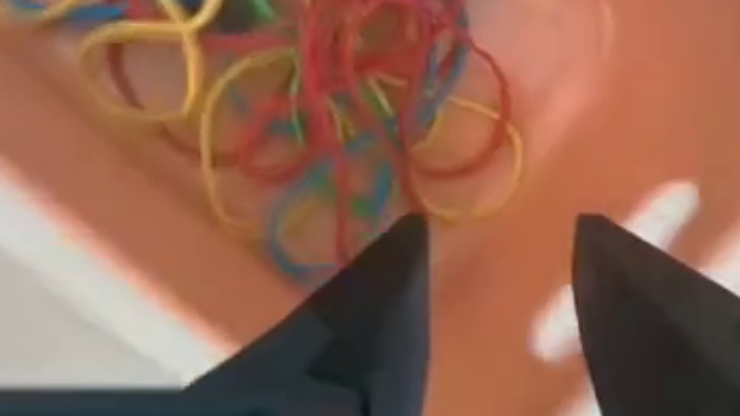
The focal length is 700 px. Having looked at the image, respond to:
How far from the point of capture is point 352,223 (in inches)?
7.35

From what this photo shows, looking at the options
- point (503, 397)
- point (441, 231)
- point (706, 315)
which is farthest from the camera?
point (441, 231)

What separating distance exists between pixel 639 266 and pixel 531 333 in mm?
70

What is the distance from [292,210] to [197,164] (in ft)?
0.086

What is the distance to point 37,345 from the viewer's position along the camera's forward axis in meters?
0.204

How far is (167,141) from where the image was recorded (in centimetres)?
17.7

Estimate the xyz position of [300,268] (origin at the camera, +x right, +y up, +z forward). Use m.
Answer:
(-0.018, -0.015, 0.188)

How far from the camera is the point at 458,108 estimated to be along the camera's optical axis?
185 mm

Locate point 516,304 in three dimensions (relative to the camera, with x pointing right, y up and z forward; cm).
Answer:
(3.5, -2.2, 16.4)

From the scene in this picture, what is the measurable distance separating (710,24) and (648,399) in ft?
0.341

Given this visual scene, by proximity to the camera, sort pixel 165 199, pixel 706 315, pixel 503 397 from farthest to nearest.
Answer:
pixel 165 199, pixel 503 397, pixel 706 315

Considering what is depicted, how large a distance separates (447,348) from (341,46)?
7.5cm

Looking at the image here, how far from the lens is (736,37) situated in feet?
0.459

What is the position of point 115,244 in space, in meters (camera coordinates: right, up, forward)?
(-0.051, -0.007, 0.146)

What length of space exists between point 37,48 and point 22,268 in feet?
0.205

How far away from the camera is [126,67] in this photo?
17.3 centimetres

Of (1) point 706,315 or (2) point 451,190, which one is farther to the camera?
(2) point 451,190

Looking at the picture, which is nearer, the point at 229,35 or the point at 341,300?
the point at 341,300

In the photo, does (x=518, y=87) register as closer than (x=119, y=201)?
No

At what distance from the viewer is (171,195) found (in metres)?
0.176

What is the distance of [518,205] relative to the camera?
189 millimetres

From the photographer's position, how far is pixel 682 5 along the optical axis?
0.510ft

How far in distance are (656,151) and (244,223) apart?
10.2 centimetres
